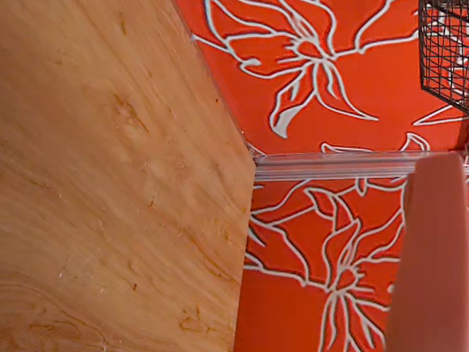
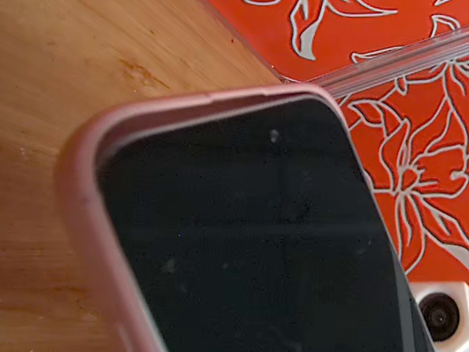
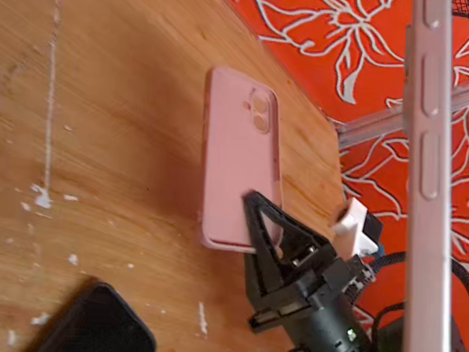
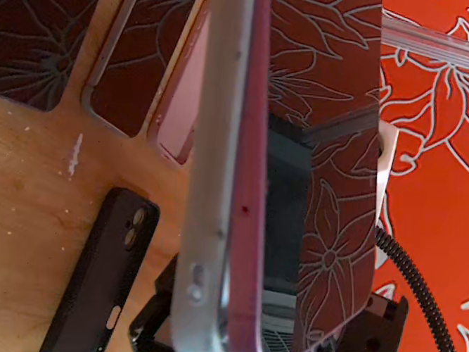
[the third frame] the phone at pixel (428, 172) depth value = 78mm.
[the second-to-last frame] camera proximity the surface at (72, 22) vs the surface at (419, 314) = The surface at (419, 314).
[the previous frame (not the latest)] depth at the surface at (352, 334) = 390mm.
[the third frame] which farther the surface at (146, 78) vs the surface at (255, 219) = The surface at (146, 78).
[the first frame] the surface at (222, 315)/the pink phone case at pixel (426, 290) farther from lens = The surface at (222, 315).
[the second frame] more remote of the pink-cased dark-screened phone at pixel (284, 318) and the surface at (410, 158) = The surface at (410, 158).
